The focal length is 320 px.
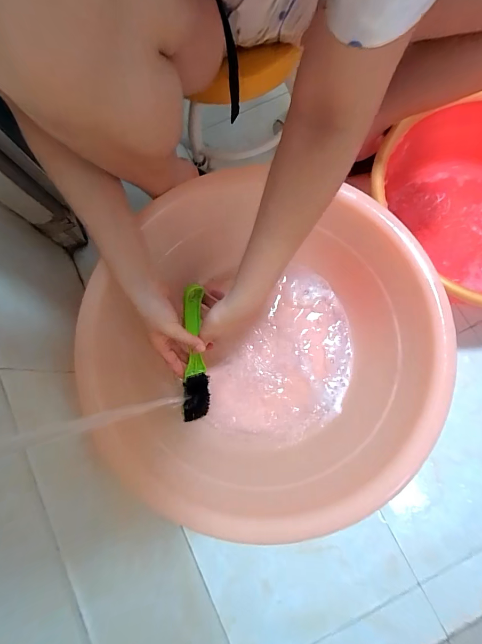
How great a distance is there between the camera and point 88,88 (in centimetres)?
18.8

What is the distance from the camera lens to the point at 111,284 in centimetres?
43.3

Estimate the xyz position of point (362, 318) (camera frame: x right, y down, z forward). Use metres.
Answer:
(0.200, -0.006, 0.520)

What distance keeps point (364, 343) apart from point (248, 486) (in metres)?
0.281

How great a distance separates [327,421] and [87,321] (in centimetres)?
39.9

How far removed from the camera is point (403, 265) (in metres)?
0.414

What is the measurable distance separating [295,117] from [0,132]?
375 mm

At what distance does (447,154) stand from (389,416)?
497 millimetres

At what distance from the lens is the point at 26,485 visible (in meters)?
0.273

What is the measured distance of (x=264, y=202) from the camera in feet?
1.070

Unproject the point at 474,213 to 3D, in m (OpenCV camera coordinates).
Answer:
(0.449, -0.209, 0.608)

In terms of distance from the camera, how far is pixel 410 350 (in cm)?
42.6

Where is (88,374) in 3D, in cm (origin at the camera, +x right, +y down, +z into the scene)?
(-18.9, 6.5, 39.1)

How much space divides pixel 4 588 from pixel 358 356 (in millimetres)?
487

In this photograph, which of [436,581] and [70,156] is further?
[436,581]

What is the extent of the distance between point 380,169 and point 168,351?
423mm

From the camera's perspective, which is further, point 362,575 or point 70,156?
point 362,575

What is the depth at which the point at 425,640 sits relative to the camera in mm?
473

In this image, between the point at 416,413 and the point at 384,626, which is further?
the point at 384,626

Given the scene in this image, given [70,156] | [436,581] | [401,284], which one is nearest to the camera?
[70,156]

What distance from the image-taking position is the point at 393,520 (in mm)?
505

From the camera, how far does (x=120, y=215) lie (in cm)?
38.0

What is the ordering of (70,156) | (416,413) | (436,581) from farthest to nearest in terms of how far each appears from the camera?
(436,581), (416,413), (70,156)
